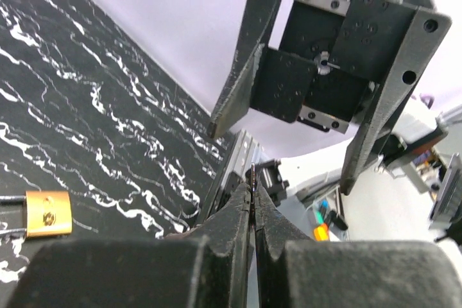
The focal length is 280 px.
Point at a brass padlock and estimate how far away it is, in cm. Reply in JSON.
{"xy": [48, 211], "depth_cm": 33.0}
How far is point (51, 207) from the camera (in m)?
0.334
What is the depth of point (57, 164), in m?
0.382
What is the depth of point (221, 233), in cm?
8.1
